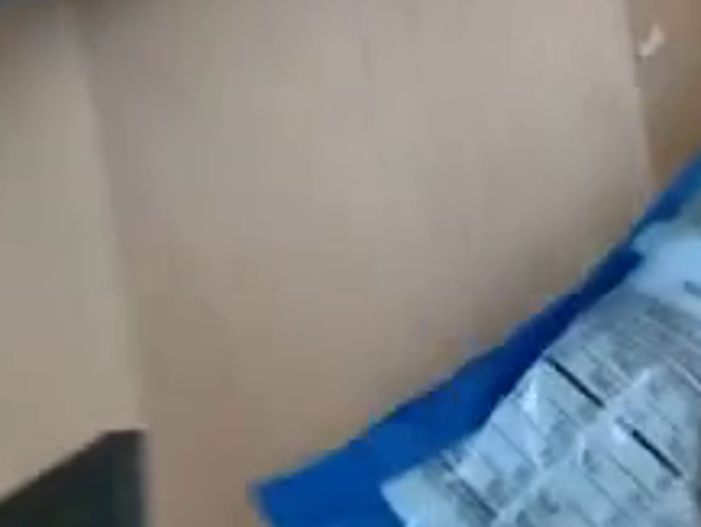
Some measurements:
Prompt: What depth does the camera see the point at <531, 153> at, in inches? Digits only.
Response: 7

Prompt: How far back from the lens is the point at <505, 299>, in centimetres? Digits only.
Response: 17

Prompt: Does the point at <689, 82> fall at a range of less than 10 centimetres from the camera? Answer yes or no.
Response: No.

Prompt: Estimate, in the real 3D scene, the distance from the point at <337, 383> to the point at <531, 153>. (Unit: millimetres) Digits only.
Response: 49

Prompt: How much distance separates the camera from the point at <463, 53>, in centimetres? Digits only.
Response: 17

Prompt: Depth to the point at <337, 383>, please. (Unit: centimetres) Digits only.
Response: 16

